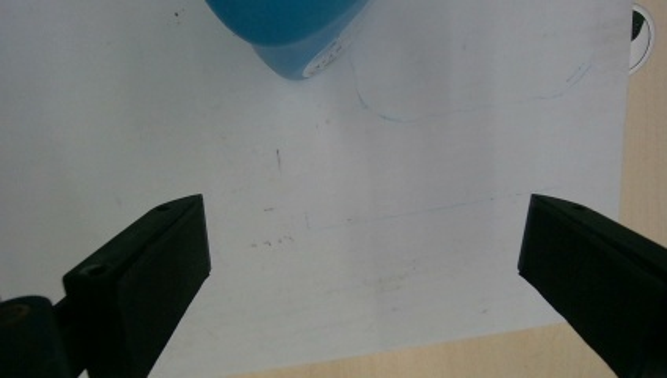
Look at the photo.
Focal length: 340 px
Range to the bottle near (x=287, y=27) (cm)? 10.2
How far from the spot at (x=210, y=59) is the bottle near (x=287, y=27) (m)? 0.158
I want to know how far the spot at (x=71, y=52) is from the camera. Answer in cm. 23.1
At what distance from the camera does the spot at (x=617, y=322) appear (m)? 0.068
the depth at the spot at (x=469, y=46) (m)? 0.243
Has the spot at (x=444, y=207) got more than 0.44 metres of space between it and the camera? No
